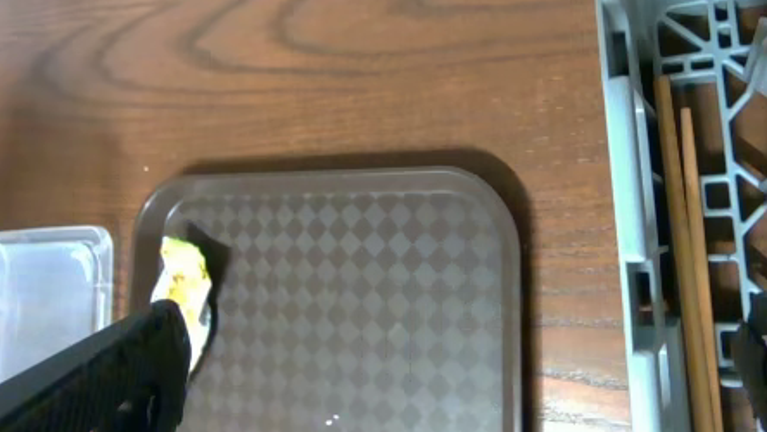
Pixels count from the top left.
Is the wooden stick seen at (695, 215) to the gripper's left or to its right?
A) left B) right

B

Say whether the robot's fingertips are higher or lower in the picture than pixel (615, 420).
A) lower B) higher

B

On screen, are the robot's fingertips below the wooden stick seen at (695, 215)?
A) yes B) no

A

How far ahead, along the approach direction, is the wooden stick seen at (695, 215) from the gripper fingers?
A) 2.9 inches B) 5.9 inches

B

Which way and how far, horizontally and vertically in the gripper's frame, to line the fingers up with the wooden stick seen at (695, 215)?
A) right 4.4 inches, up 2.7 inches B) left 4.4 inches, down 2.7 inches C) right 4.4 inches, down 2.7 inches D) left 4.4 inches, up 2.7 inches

C

